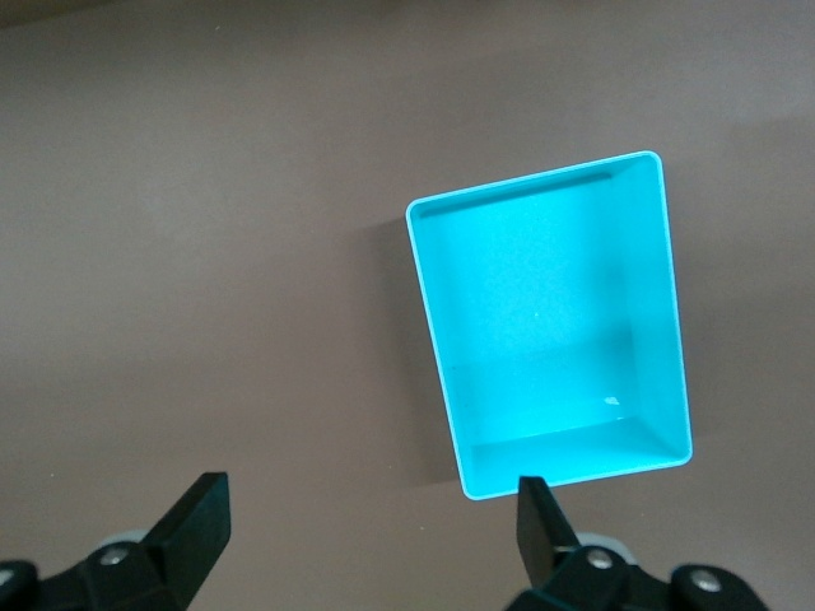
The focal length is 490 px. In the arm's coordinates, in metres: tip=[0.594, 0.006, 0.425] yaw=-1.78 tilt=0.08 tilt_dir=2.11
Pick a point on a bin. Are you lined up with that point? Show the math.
Bin: pixel (541, 306)
Going straight down, the gripper lands at: (417, 297)
Error right in the image ≈ 0.145 m
Error up in the image ≈ -0.010 m
Image right, in the arm's axes = (cos(yaw), sin(yaw)) = (cos(-1.78), sin(-1.78)) = (-0.208, -0.978)
Image up, in the arm's axes = (-sin(yaw), cos(yaw)) = (0.978, -0.208)
Move = error right × image right + error up × image up = 0.145 × (-0.208, -0.978) + (-0.010) × (0.978, -0.208) = (-0.040, -0.140) m
New position = tip + move = (0.594, 0.006) + (-0.040, -0.140) = (0.554, -0.134) m
Length of the move = √((-0.040)² + (-0.140)²) = 0.146 m
Lined up (within 0.02 m)? 0.146 ≥ 0.02, so no
